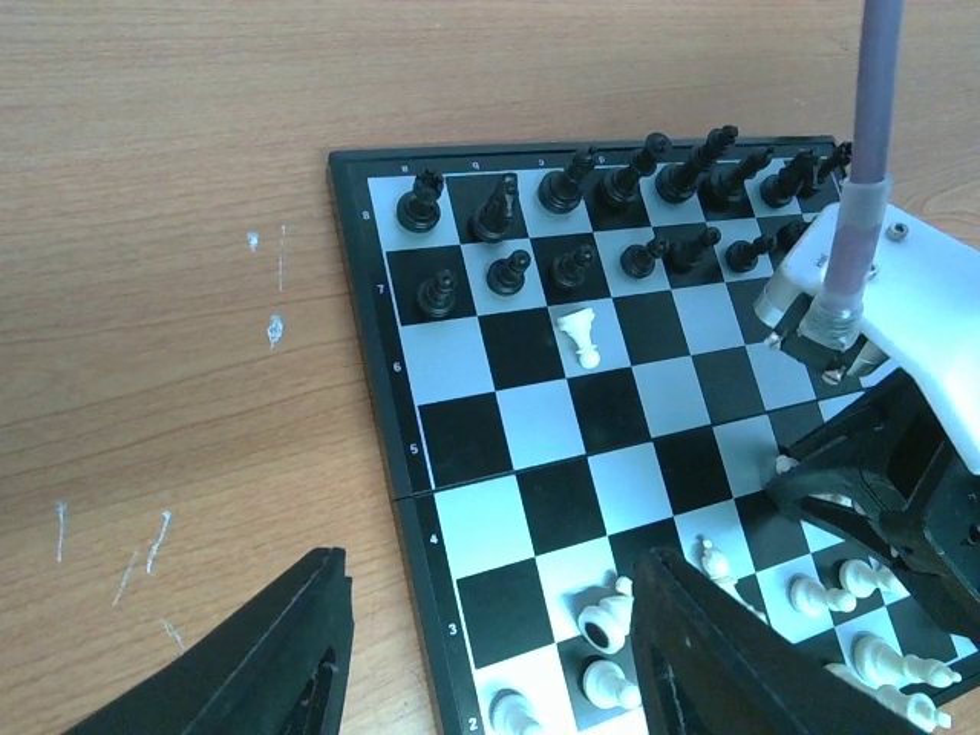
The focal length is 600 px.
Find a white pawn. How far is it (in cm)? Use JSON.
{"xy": [576, 325], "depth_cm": 24.3}
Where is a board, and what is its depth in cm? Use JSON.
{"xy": [539, 467], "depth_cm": 23.5}
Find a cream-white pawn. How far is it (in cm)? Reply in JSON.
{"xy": [879, 665], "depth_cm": 24.7}
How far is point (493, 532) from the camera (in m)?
0.223
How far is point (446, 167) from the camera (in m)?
0.256
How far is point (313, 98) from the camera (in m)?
0.264
